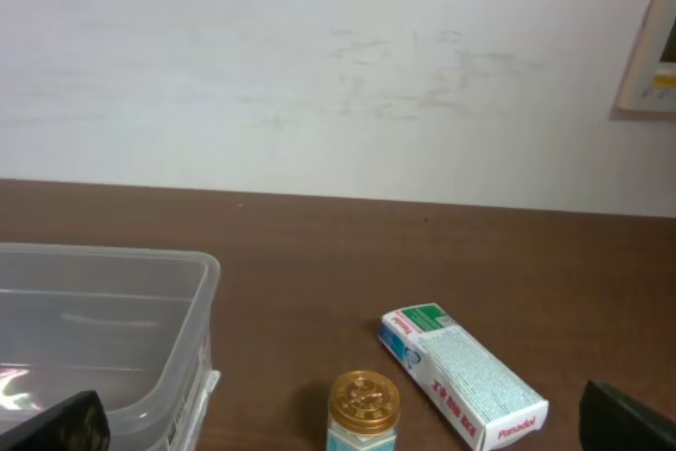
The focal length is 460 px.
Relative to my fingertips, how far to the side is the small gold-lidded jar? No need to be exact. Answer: 2 cm to the right
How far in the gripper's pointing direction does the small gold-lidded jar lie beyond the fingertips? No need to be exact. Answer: approx. 12 cm
